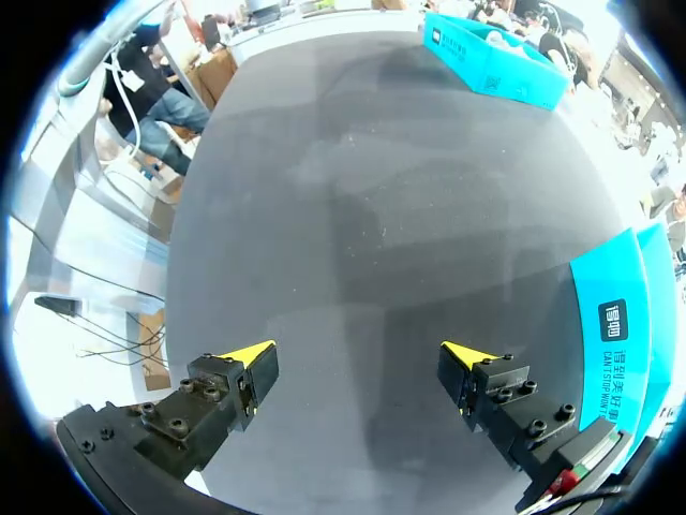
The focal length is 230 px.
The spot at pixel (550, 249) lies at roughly twenty-five centimetres from the camera.
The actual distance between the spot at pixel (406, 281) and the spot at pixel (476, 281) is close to nine centimetres.
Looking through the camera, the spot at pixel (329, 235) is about twenty-seven centimetres away.
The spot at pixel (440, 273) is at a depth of twenty-five centimetres.
